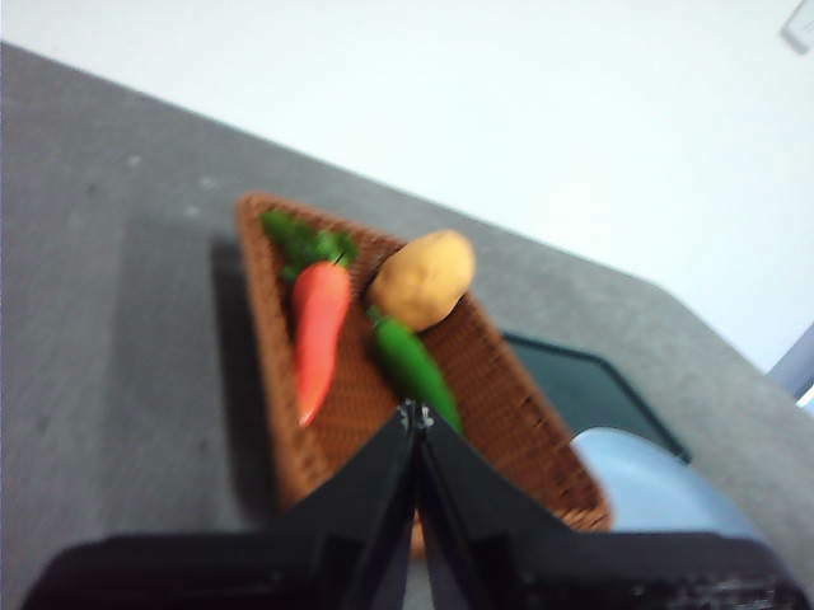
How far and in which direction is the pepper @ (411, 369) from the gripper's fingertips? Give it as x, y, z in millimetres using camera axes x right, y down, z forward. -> (-3, 15, 250)
